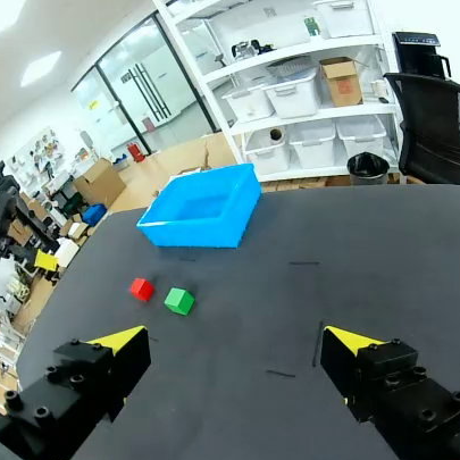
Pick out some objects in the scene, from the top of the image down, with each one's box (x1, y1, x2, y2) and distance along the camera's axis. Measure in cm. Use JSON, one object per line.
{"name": "brown cardboard box", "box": [320, 57, 362, 107], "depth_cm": 94.2}
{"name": "white plastic storage box", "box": [261, 67, 320, 118], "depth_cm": 109.8}
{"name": "white plastic storage box", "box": [223, 80, 274, 122], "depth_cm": 131.3}
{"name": "white metal shelf", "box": [229, 102, 399, 135], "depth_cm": 114.0}
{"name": "white plastic storage box", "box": [337, 115, 390, 158], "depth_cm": 131.3}
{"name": "white plastic storage box", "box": [288, 119, 336, 168], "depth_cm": 135.3}
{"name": "white plastic storage box", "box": [244, 128, 290, 176], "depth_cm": 153.9}
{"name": "black trash can", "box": [348, 152, 390, 185], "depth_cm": 127.2}
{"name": "brown cardboard box", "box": [73, 158, 126, 208], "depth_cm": 270.8}
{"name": "white metal shelf", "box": [257, 162, 348, 183], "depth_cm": 156.1}
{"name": "blue plastic bin", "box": [136, 164, 261, 248], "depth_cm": 53.9}
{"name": "blue plastic bin", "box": [82, 203, 107, 226], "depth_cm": 269.8}
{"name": "red cube", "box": [131, 278, 154, 302], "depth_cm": 40.4}
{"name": "green cube", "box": [165, 287, 194, 316], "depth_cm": 34.6}

